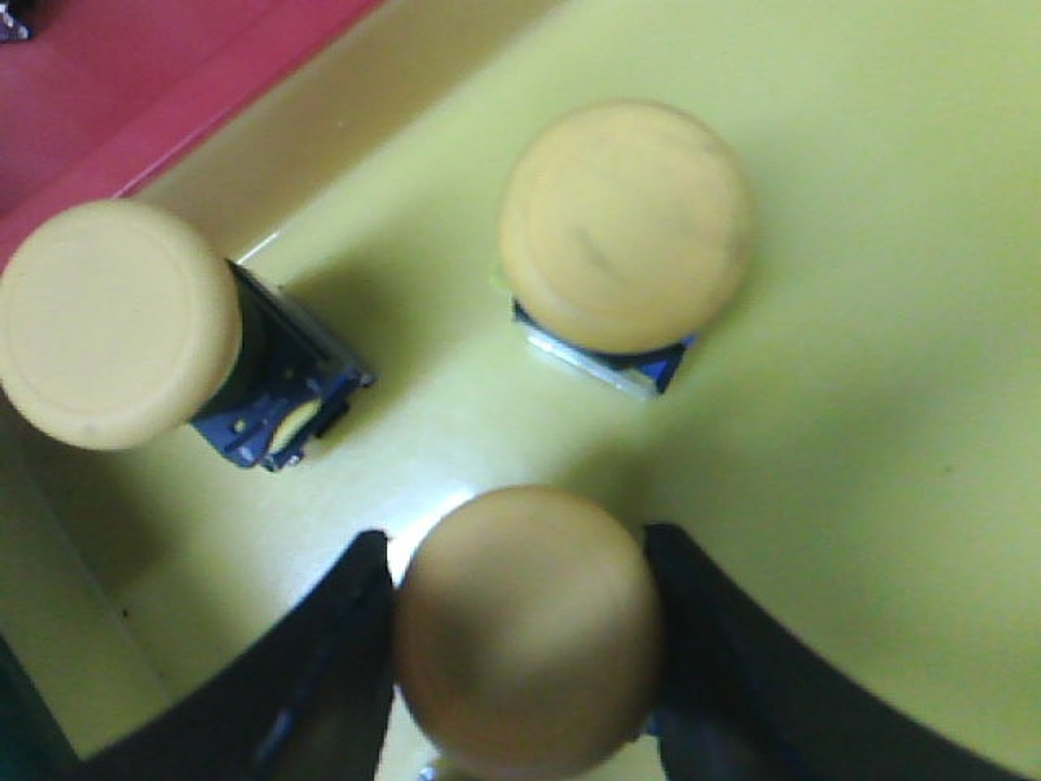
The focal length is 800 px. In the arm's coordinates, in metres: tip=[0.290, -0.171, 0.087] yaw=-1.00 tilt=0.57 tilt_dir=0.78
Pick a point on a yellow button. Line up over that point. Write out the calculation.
Yellow button: pixel (529, 632)
Spot straight below the gripper: (535, 591)
Error right in the image ≈ 0.001 m
Error up in the image ≈ -0.003 m
Image right, in the arm's axes = (cos(yaw), sin(yaw)) = (cos(-1.00), sin(-1.00)) = (0.540, -0.841)
Image up, in the arm's axes = (-sin(yaw), cos(yaw)) = (0.841, 0.540)
Move = error right * image right + error up * image up = 0.001 * (0.540, -0.841) + (-0.003) * (0.841, 0.540) = (-0.002, -0.002) m
Goal = tip + move = (0.290, -0.171) + (-0.002, -0.002) = (0.288, -0.173) m
Distance to move = sqrt((-0.002)^2 + (-0.002)^2) = 0.003 m
Lined up already (within 0.02 m)? 0.003 < 0.02, so yes
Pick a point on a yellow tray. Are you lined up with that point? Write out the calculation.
Yellow tray: pixel (862, 423)
Spot straight below the gripper: (535, 591)
Error right in the image ≈ 0.067 m
Error up in the image ≈ 0.032 m
Image right, in the arm's axes = (cos(yaw), sin(yaw)) = (cos(-1.00), sin(-1.00)) = (0.540, -0.841)
Image up, in the arm's axes = (-sin(yaw), cos(yaw)) = (0.841, 0.540)
Move = error right * image right + error up * image up = 0.067 * (0.540, -0.841) + 0.032 * (0.841, 0.540) = (0.063, -0.039) m
Goal = tip + move = (0.290, -0.171) + (0.063, -0.039) = (0.353, -0.210) m
Distance to move = sqrt(0.063^2 + (-0.039)^2) = 0.074 m
Lined up (within 0.02 m)? 0.074 >= 0.02, so no
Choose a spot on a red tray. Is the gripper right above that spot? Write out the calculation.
Red tray: pixel (148, 83)
Spot straight below the gripper: (535, 591)
Error right in the image ≈ -0.107 m
Error up in the image ≈ 0.126 m
Image right, in the arm's axes = (cos(yaw), sin(yaw)) = (cos(-1.00), sin(-1.00)) = (0.540, -0.841)
Image up, in the arm's axes = (-sin(yaw), cos(yaw)) = (0.841, 0.540)
Move = error right * image right + error up * image up = -0.107 * (0.540, -0.841) + 0.126 * (0.841, 0.540) = (0.048, 0.158) m
Goal = tip + move = (0.290, -0.171) + (0.048, 0.158) = (0.338, -0.013) m
Distance to move = sqrt(0.048^2 + 0.158^2) = 0.165 m
Lined up (within 0.02 m)? 0.165 >= 0.02, so no
